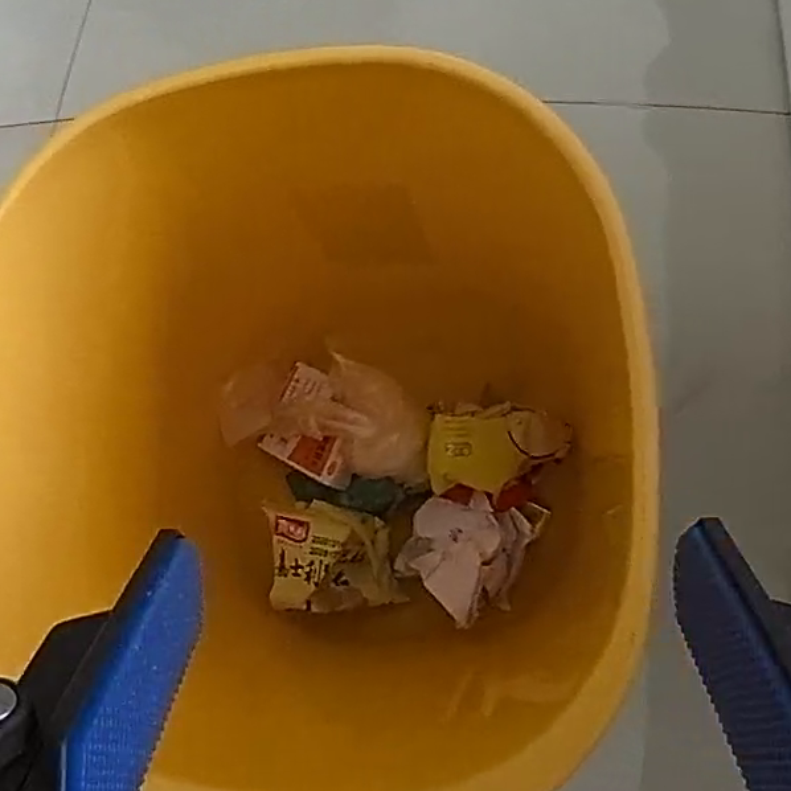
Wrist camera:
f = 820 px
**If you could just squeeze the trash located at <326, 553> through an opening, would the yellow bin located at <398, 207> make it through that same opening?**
no

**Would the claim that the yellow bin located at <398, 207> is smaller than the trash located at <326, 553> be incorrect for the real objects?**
yes

